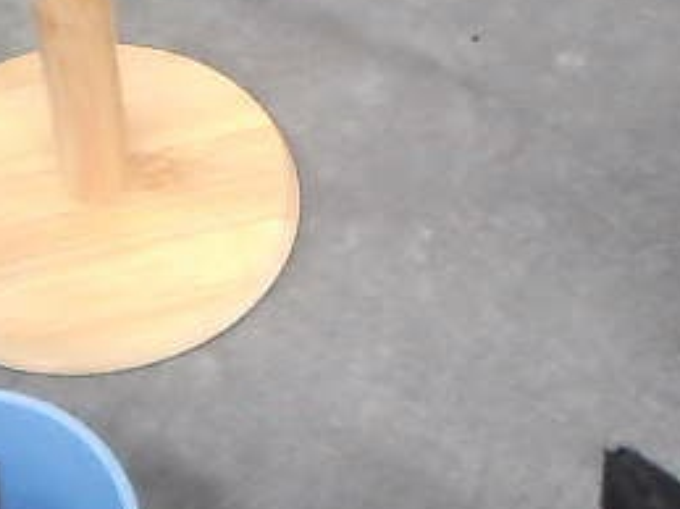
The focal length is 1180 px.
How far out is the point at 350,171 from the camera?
0.459m

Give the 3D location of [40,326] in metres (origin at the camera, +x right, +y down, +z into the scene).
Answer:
(-0.100, 0.024, 0.395)

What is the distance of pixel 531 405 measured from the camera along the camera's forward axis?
0.400 m

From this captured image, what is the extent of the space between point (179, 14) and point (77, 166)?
12.7 cm

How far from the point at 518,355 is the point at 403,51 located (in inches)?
6.09

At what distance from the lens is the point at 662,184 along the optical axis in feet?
1.524

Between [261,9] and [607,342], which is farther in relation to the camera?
[261,9]

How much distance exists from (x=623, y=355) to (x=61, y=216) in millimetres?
202

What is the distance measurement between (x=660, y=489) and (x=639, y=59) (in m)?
0.417

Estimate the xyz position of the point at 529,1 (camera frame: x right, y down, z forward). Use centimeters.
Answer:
(8.4, -11.3, 52.7)

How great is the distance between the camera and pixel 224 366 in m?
0.400

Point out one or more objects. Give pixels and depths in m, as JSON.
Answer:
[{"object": "wooden pegged stand", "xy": [82, 216], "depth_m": 0.419}]

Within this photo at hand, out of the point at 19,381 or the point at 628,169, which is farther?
the point at 628,169

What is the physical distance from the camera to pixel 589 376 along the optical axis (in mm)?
409

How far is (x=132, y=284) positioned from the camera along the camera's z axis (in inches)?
15.97

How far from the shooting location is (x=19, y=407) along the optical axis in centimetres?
26.7

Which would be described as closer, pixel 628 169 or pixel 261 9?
pixel 628 169

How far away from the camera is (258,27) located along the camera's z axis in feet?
1.658
